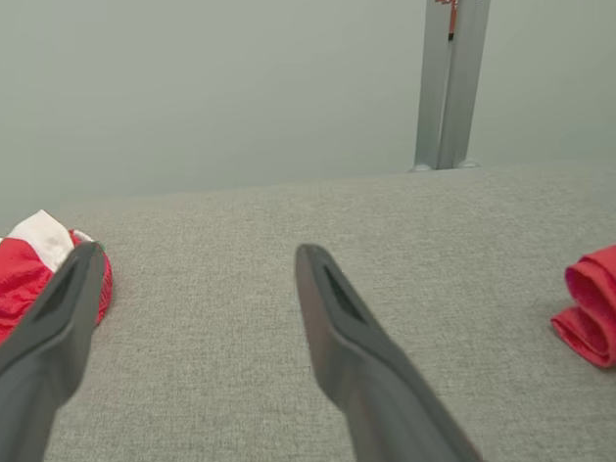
### As seen in the photo, which lies farther from the camera: the spot at x=402, y=316 or the spot at x=23, y=52?
the spot at x=23, y=52

### Estimate how far from the lens the spot at x=168, y=356 is.
25.5 centimeters

### Which is farther away in this picture, the spot at x=376, y=424 or the spot at x=157, y=185?
the spot at x=157, y=185

### Please tell me whether the spot at x=265, y=279 or the spot at x=186, y=70 is farther from the camera.
the spot at x=186, y=70

### I'd like to know the distance between the spot at x=402, y=316 and the spot at x=265, y=279.
8.4 centimeters

### What is the true 3D distance from the spot at x=186, y=70 to the spot at x=157, y=185?
18.7 centimeters

